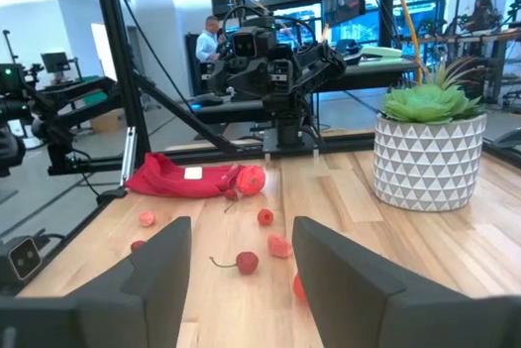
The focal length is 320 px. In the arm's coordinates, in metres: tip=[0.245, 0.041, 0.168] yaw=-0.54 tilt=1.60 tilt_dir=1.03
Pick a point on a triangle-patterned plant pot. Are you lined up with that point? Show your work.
Triangle-patterned plant pot: pixel (427, 154)
Where the gripper would land if it went straight down: below the image
Offset right in the image: about 0.250 m
Offset up in the image: about 0.304 m
Image right, in the arm's axes = (cos(yaw), sin(yaw)) = (cos(-0.54), sin(-0.54)) = (0.858, -0.514)
Image up, in the arm's axes = (-sin(yaw), cos(yaw)) = (0.514, 0.858)
Move = offset right * image right + offset up * image up = 0.250 * (0.858, -0.514) + 0.304 * (0.514, 0.858) = (0.371, 0.132) m
Goal = tip + move = (0.245, 0.041) + (0.371, 0.132) = (0.616, 0.173) m
Length of the move = sqrt(0.371^2 + 0.132^2) = 0.394 m
Lined up (within 0.02 m)? 0.394 >= 0.02, so no
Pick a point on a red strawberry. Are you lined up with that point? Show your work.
Red strawberry: pixel (265, 215)
Where the gripper would land if it went straight down: below the image
Offset right in the image: about 0.035 m
Offset up in the image: about 0.332 m
Image right, in the arm's axes = (cos(yaw), sin(yaw)) = (cos(-0.54), sin(-0.54)) = (0.858, -0.514)
Image up, in the arm's axes = (-sin(yaw), cos(yaw)) = (0.514, 0.858)
Move = offset right * image right + offset up * image up = 0.035 * (0.858, -0.514) + 0.332 * (0.514, 0.858) = (0.201, 0.267) m
Goal = tip + move = (0.245, 0.041) + (0.201, 0.267) = (0.446, 0.308) m
Length of the move = sqrt(0.201^2 + 0.267^2) = 0.334 m
Lined up (within 0.02 m)? 0.334 >= 0.02, so no
